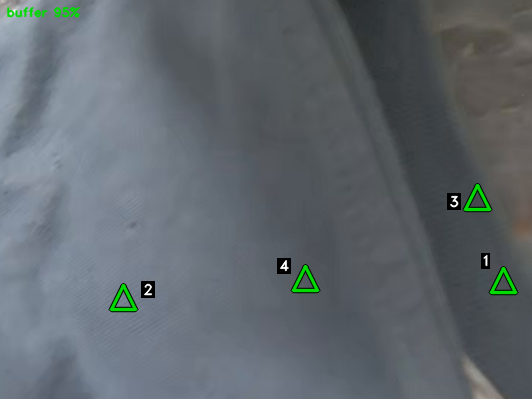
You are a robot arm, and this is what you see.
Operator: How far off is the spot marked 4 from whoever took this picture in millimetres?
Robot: 90
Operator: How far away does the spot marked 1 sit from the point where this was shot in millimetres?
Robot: 85
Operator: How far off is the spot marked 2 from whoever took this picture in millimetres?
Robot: 97
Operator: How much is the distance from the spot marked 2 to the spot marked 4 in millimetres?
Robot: 37
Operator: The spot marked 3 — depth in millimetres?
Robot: 86
